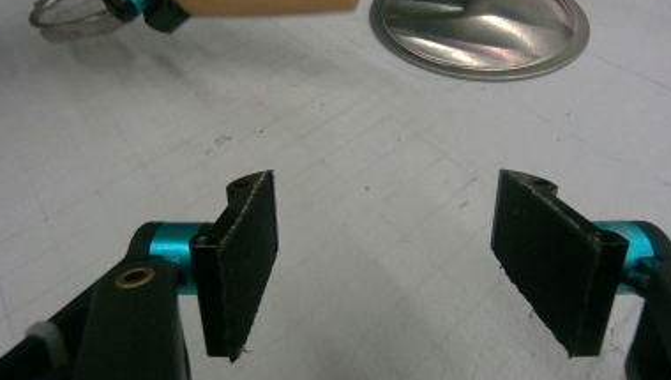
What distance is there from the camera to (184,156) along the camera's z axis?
20.3 centimetres

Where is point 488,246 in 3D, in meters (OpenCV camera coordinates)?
(0.064, 0.024, 0.159)

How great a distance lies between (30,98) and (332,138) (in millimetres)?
193

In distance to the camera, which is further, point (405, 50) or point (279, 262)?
point (405, 50)

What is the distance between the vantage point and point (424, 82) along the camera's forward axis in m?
0.226

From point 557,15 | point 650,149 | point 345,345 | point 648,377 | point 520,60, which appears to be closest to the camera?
point 648,377

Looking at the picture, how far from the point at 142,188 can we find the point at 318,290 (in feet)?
0.344

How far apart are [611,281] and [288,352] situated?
0.108 metres

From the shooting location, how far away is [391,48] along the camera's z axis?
246 millimetres

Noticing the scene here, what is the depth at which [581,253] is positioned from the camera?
2.69 inches

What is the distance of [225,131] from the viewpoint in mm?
212

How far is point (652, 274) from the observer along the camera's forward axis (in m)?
0.062

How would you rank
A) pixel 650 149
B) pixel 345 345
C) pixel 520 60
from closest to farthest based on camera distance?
pixel 345 345 < pixel 650 149 < pixel 520 60

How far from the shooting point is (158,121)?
8.68 inches

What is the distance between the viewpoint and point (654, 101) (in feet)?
0.669

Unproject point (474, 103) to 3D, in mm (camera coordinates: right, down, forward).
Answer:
(78, -49, 212)

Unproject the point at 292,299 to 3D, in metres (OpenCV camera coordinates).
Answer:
(-0.017, 0.043, 0.152)

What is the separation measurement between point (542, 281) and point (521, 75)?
0.576 feet

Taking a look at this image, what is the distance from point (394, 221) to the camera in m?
0.170

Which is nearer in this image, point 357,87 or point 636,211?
point 636,211

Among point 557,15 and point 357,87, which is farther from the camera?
point 557,15

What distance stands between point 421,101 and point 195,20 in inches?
7.26
